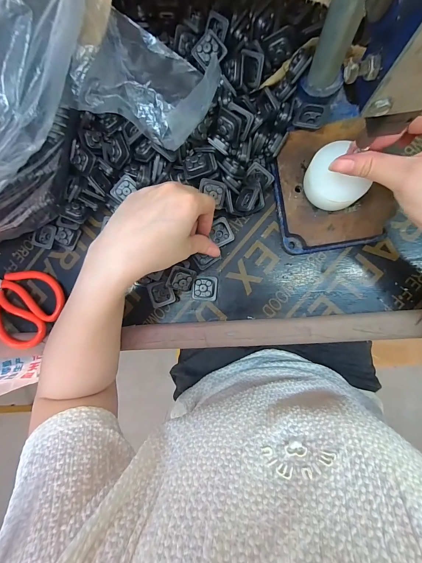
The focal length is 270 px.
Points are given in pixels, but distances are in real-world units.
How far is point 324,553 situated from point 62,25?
44.8 centimetres

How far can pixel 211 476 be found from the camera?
0.734 ft

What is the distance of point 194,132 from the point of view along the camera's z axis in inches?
11.13

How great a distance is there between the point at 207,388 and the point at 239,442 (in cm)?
19.7

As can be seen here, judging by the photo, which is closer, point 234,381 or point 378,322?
point 378,322

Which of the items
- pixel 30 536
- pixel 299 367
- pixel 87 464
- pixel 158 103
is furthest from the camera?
pixel 299 367

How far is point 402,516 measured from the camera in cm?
18.7

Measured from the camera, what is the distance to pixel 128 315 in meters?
0.349

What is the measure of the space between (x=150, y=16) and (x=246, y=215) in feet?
0.791

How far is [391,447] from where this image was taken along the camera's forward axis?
235mm

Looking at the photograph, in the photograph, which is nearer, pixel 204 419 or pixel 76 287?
pixel 76 287

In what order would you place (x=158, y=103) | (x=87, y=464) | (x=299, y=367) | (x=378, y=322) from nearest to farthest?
(x=87, y=464), (x=158, y=103), (x=378, y=322), (x=299, y=367)

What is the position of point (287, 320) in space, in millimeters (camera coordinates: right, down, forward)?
(89, 46, 318)

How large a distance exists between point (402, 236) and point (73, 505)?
408 millimetres

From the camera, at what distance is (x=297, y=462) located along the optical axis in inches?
9.34

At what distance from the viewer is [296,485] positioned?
0.720 feet

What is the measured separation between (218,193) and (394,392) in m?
0.975

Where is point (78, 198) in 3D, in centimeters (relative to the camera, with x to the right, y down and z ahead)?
(-16.1, -10.1, 33.2)

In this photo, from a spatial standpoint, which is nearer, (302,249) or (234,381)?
(302,249)

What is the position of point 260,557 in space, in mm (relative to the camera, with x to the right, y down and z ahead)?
(32, 180, 178)

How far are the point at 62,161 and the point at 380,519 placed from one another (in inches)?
17.22

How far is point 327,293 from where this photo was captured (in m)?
0.320

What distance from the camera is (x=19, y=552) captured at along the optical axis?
184 mm
